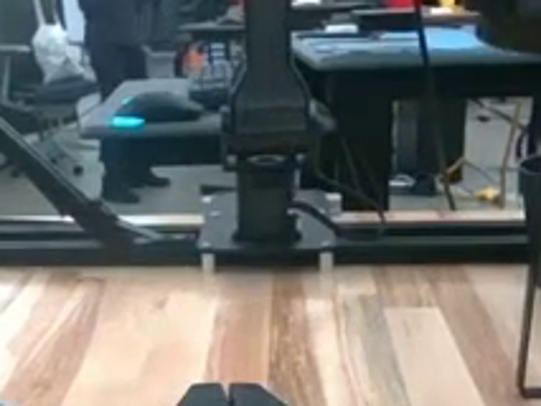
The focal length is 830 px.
Query: Tell me the distance from the viewpoint to the point at column 92, row 290.
Result: 71.6 cm
Query: The point at column 214, row 397 vs the point at column 252, row 333: is the first one nearer the camera? Answer yes or no.
Result: yes
Query: Estimate depth: the point at column 8, row 275.
Result: 75.3 cm
